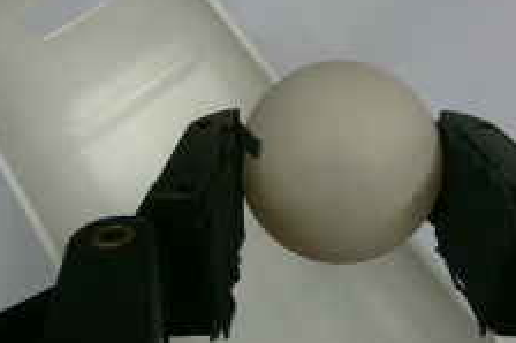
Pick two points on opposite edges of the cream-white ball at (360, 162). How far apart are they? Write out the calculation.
True size ≈ 3.7 cm
Opposite edges: (245, 162), (441, 162)
Size in the image = 441 - 245 = 196 px
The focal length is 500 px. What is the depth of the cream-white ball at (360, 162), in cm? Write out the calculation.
Depth = focal length * true size / size in the image = 500 * 3.7 / 196 = 9.4 cm
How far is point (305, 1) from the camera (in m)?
0.29
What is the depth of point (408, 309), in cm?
22.8
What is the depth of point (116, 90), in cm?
27.9
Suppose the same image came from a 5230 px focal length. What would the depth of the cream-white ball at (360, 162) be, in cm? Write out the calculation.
Depth = focal length * true size / size in the image = 5230 * 3.7 / 196 = 98.7 cm
